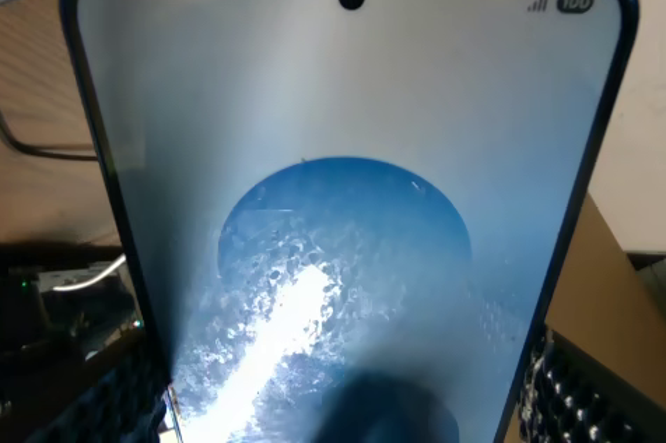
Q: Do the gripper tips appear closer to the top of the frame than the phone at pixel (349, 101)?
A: No.
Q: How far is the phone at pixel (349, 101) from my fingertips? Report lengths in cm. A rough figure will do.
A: 6 centimeters from the fingertips.
